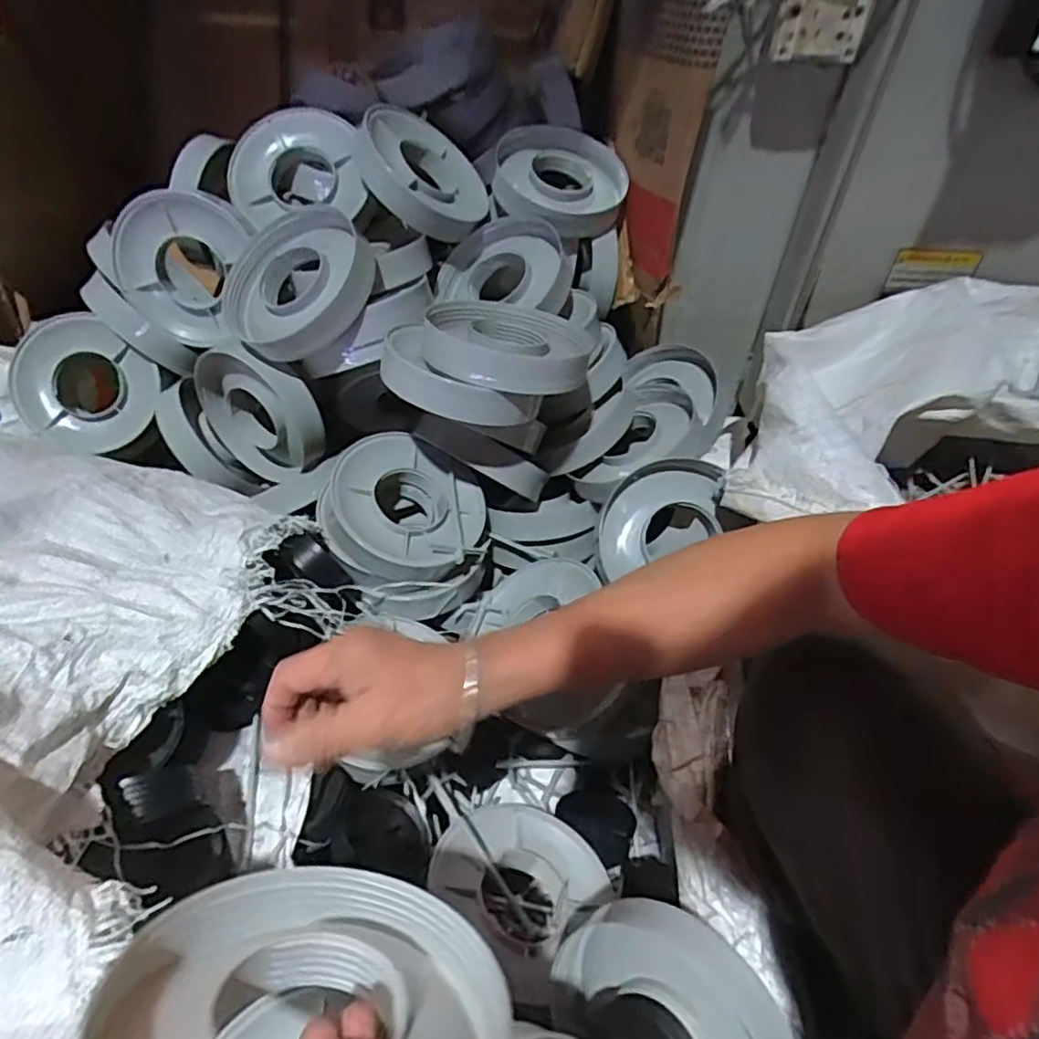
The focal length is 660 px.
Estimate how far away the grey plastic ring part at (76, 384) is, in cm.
74.2
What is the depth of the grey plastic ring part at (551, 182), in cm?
78.2
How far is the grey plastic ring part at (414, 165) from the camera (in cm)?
74.0
